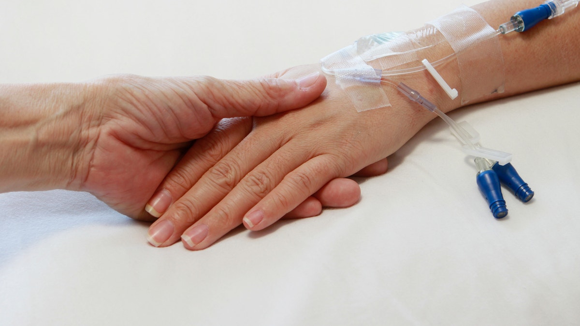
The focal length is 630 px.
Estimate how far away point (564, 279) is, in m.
0.29
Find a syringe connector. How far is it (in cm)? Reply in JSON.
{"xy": [490, 189], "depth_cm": 32.9}
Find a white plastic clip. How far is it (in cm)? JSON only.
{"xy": [440, 79], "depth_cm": 38.2}
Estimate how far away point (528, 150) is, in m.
0.36
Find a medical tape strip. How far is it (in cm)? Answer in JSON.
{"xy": [473, 52], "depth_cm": 39.2}
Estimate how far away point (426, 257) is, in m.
0.30
